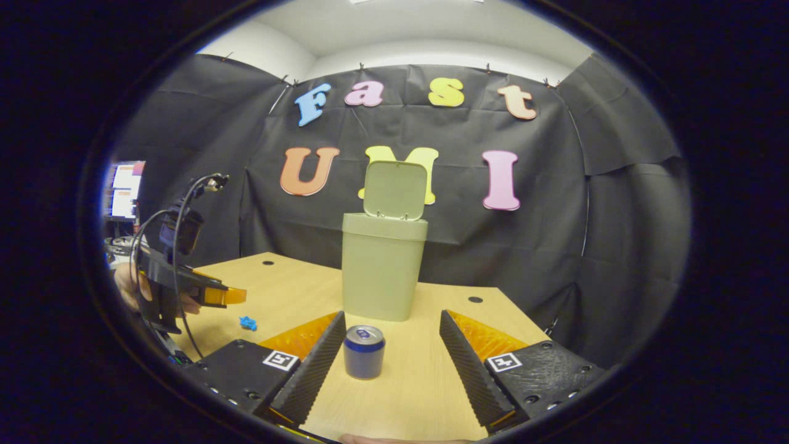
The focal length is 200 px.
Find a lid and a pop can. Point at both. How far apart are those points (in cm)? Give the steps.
Lid: pixel (396, 179), depth ≈ 58.9 cm
Pop can: pixel (362, 344), depth ≈ 22.6 cm
Gap across the image ≈ 35.7 cm
Depth gap = 58.9 − 22.6 = 36.3 cm
Straight-line distance = √(gap across the image² + depth gap²) = √(35.7² + 36.3²) = 50.9 cm
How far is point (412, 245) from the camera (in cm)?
42.7
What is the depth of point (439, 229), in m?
0.80
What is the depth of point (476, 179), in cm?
76.2
